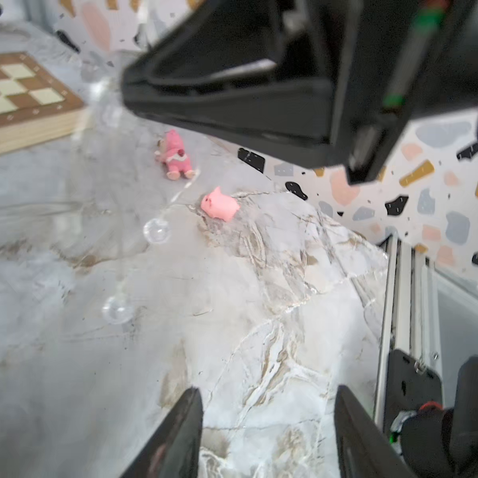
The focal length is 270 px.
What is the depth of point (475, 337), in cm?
43.1
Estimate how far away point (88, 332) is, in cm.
22.8
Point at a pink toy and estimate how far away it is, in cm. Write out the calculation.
Location: (220, 204)
Endpoints: (206, 195), (233, 216)
Size in the image = sqrt((233 - 206)^2 + (216 - 195)^2) = 34 px
True size ≈ 4.1 cm
Depth = focal length * true size / size in the image = 270 * 4.1 / 34 = 32.6 cm
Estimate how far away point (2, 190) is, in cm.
26.5
